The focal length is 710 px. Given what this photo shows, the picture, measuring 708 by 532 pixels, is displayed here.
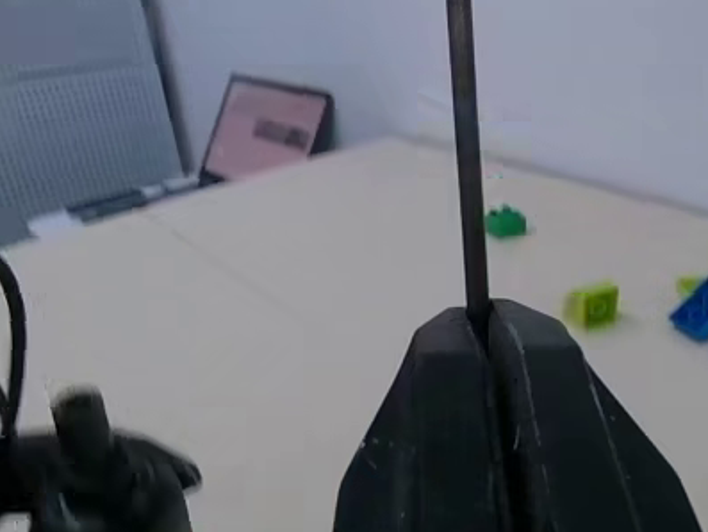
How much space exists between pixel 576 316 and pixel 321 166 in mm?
532

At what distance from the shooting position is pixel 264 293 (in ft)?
2.086

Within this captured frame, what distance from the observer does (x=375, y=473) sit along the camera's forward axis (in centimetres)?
6.7

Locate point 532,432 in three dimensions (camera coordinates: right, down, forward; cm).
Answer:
(1.7, 1.6, 6.6)

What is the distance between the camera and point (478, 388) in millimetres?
72

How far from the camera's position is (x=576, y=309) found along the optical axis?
51.6cm

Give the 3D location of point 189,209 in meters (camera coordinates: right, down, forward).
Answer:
(-0.201, -0.069, 0.882)

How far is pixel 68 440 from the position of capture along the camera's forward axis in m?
0.166

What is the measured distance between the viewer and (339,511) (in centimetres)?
6.5

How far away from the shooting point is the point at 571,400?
6.9 centimetres

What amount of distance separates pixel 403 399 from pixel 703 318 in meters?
0.471

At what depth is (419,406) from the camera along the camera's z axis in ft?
0.230

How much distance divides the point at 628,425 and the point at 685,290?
0.517 m

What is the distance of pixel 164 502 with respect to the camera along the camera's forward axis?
0.586 ft

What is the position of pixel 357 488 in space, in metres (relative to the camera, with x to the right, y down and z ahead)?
(0.000, 0.021, 0.066)
